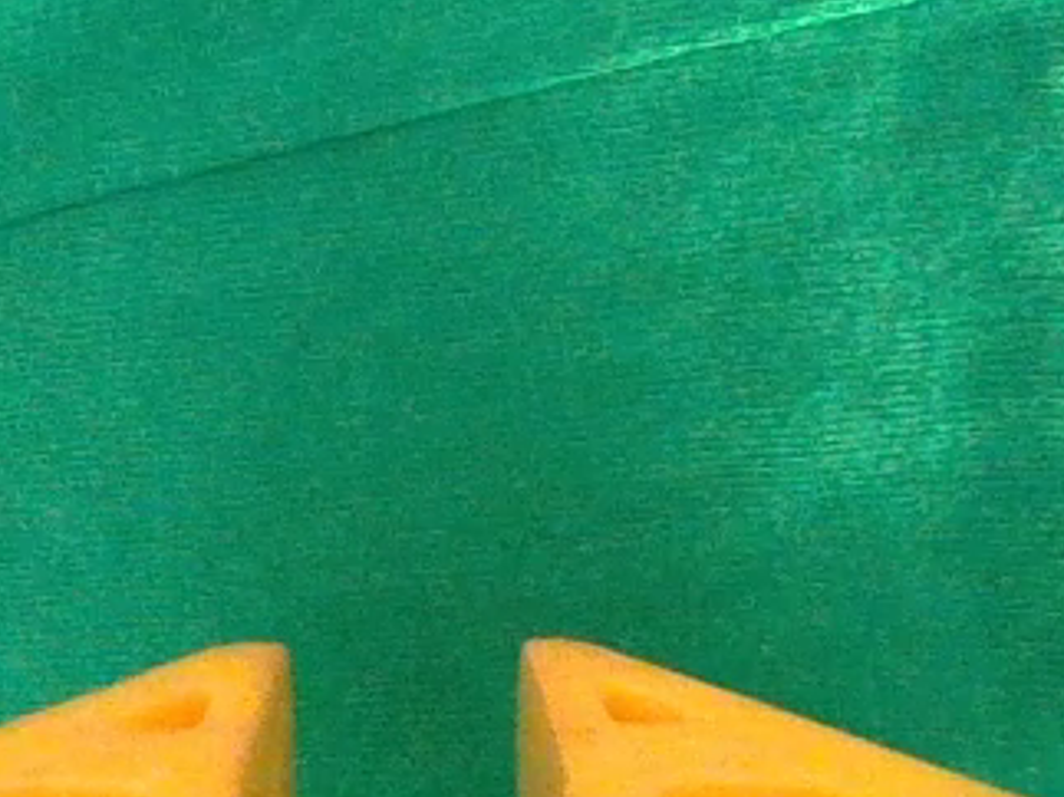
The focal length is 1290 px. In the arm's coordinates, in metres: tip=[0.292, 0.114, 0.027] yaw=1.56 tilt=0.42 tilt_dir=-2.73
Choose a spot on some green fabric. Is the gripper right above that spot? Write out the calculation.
Green fabric: at (400, 60)
Spot straight below the gripper: (431, 642)
Offset right in the image ≈ -0.002 m
Offset up in the image ≈ 0.046 m
Image right, in the arm's axes = (cos(yaw), sin(yaw)) = (cos(1.56), sin(1.56)) = (0.011, 1.000)
Image up, in the arm's axes = (-sin(yaw), cos(yaw)) = (-1.000, 0.011)
Move = offset right × image right + offset up × image up = -0.002 × (0.011, 1.000) + 0.046 × (-1.000, 0.011) = (-0.046, -0.001) m
New position = tip + move = (0.292, 0.114) + (-0.046, -0.001) = (0.246, 0.113) m
Distance to move = √((-0.046)² + (-0.001)²) = 0.046 m
Lined up (within 0.02 m)? 0.046 ≥ 0.02, so no
